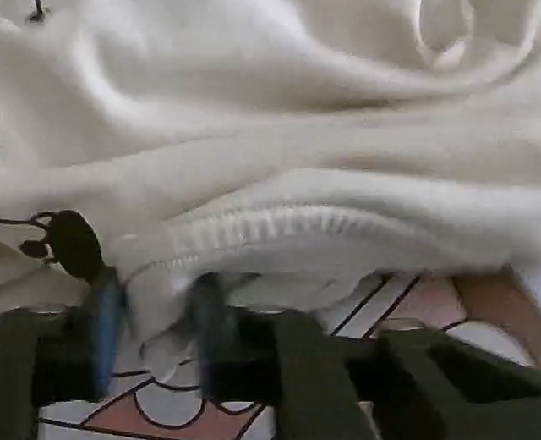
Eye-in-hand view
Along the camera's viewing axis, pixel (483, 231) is 6 inches out.
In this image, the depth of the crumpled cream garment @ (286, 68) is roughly 7 inches.
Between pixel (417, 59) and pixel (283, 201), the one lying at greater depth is pixel (417, 59).
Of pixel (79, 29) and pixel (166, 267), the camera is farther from pixel (79, 29).
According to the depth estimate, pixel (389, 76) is 7 inches from the camera.
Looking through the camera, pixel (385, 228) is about 6 inches away.
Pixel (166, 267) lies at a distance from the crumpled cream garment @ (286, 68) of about 3 inches.
